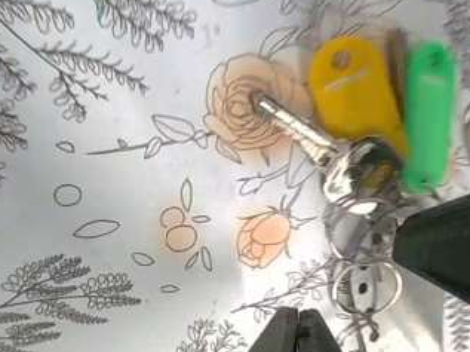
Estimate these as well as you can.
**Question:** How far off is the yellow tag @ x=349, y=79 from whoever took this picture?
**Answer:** 165 mm

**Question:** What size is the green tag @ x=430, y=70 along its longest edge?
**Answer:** 48 mm

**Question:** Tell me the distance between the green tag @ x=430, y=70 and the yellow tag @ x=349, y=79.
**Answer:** 34 mm

